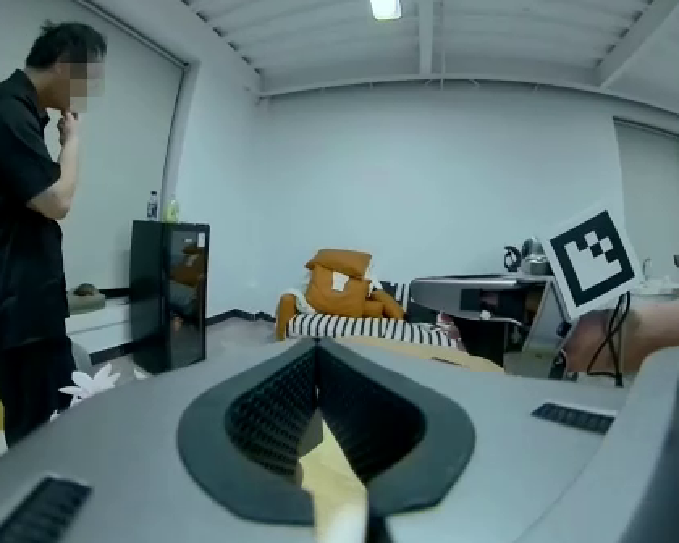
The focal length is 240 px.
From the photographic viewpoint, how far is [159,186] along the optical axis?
5.524ft

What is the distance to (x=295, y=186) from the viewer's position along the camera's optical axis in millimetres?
2555

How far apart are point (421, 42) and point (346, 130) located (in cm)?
114.4

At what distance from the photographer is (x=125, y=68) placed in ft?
3.424

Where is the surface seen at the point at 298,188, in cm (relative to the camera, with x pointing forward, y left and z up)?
(255.0, 44.9, 90.9)

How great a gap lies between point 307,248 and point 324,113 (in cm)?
153.6

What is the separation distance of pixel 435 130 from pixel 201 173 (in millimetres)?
2332

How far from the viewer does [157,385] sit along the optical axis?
0.071 metres

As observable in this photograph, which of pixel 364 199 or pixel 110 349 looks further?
pixel 364 199

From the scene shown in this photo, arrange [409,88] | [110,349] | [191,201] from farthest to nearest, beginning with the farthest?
[409,88], [191,201], [110,349]

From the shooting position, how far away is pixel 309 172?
8.185ft

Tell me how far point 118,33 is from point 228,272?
249.7cm

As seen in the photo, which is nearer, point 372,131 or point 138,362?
point 138,362

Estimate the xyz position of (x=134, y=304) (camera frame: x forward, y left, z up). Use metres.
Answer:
(1.381, 1.382, -0.291)

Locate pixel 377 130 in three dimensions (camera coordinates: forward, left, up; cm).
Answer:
(225.8, -42.4, 144.6)

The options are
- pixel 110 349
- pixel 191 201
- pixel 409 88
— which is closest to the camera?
pixel 110 349

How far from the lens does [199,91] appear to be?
1.616m

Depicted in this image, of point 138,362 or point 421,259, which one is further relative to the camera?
point 421,259

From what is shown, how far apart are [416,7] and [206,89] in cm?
201.8

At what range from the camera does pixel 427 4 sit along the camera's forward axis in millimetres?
1032

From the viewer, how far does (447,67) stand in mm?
1820

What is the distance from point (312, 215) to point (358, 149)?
2.818 ft

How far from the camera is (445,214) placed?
2235 millimetres
